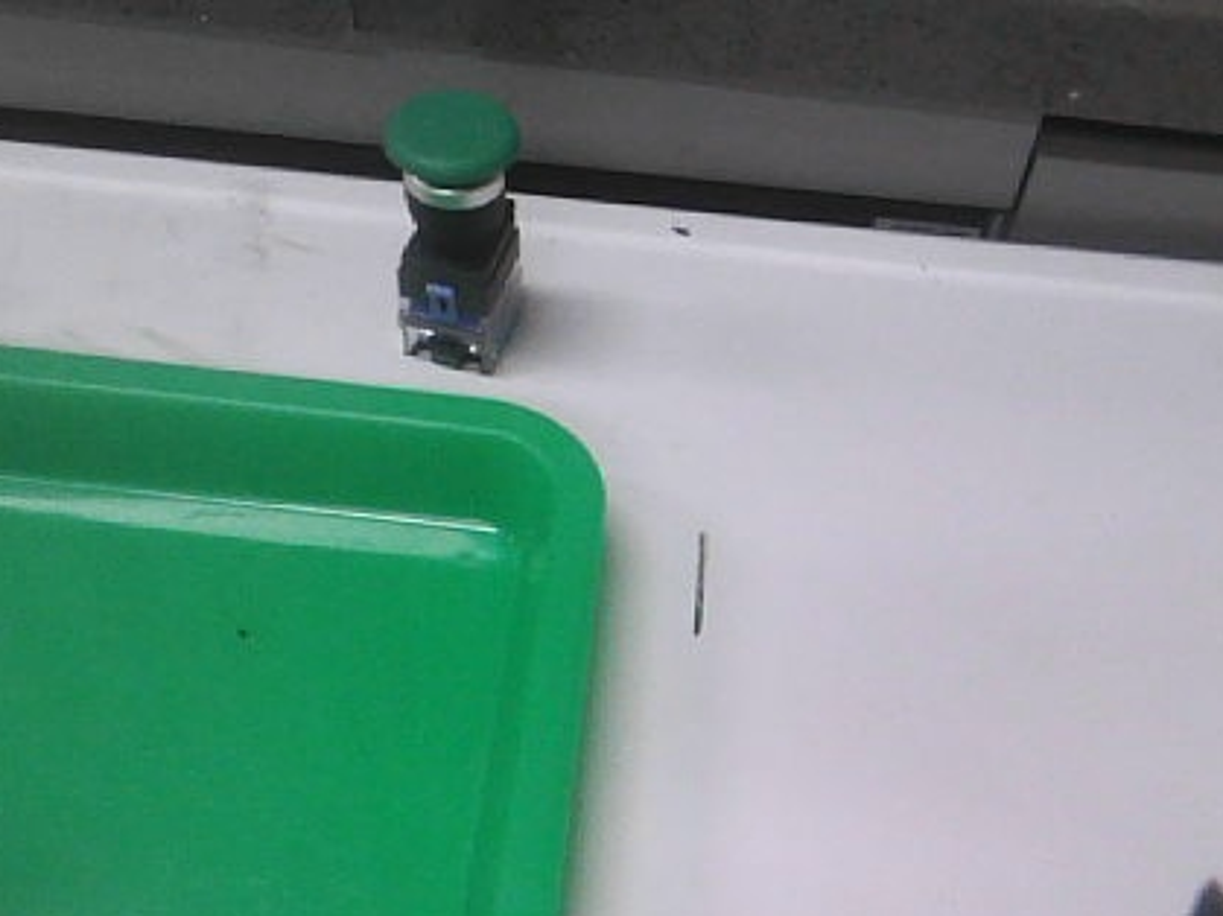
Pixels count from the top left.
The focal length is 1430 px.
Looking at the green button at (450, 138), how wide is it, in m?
0.037 meters
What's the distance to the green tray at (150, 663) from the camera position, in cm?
38.0 centimeters
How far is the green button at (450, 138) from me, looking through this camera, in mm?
405 millimeters
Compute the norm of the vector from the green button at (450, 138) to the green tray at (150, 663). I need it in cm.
16.8 centimeters
